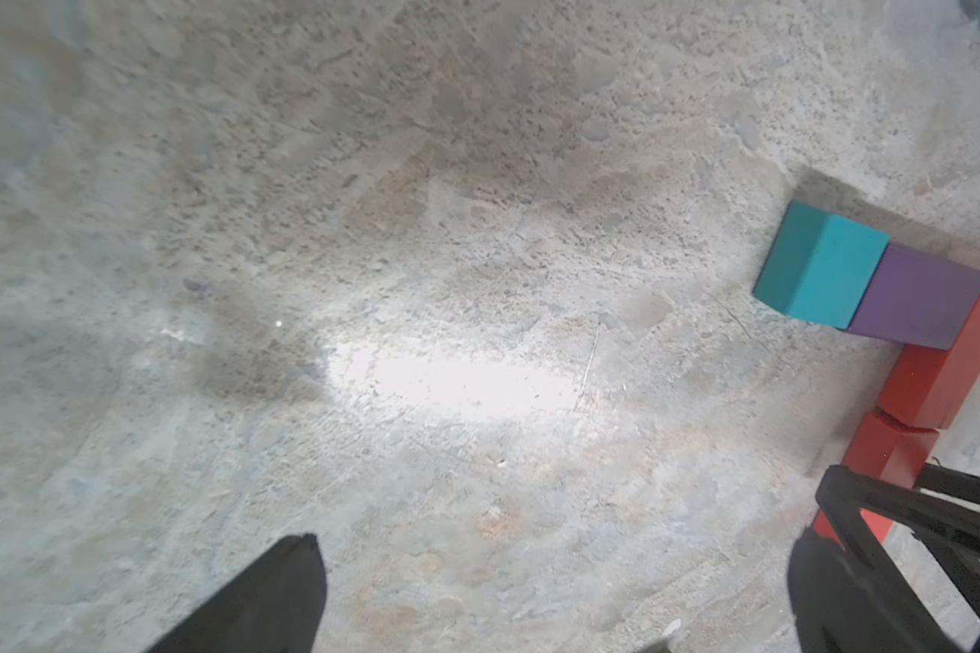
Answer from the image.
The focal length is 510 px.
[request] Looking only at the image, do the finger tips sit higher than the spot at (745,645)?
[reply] Yes
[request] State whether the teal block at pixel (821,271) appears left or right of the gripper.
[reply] Right
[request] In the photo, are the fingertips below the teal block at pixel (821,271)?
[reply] Yes
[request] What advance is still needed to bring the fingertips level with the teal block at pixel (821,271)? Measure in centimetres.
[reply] 6.5 centimetres
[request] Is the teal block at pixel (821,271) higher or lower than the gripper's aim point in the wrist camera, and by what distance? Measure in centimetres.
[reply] 2.2 centimetres up
